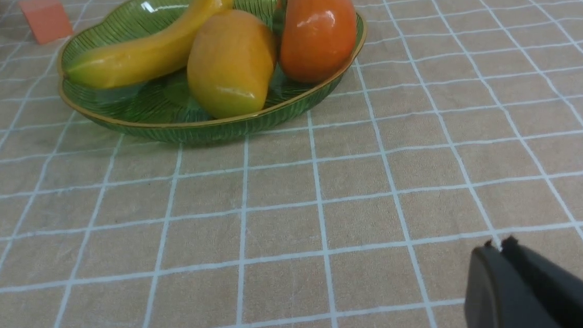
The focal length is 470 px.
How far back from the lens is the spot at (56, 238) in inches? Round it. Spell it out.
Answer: twelve inches
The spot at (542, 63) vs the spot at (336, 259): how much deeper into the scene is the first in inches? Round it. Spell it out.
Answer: five inches
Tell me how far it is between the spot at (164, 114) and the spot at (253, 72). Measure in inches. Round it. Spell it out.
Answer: four inches
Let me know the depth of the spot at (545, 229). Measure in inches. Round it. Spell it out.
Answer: ten inches
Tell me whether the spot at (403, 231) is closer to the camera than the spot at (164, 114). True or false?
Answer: true
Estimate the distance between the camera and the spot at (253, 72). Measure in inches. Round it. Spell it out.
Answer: thirteen inches
